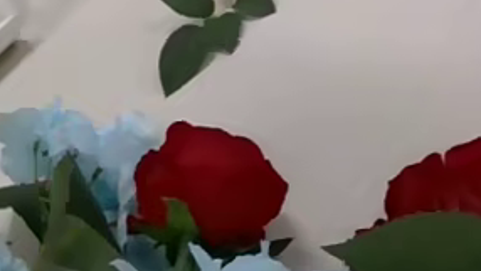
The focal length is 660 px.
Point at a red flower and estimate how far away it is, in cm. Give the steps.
Location: (229, 191)
Edges: (139, 167), (281, 206)
Size in pixels = sqrt((281 - 139)**2 + (206 - 167)**2) = 147 px
Physical size ~ 8.2 cm
Depth = focal length * physical size / size in pixels = 660 * 8.2 / 147 = 36.8 cm
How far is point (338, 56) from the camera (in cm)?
48.3
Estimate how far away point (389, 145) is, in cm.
40.2
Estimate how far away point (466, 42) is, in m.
0.432
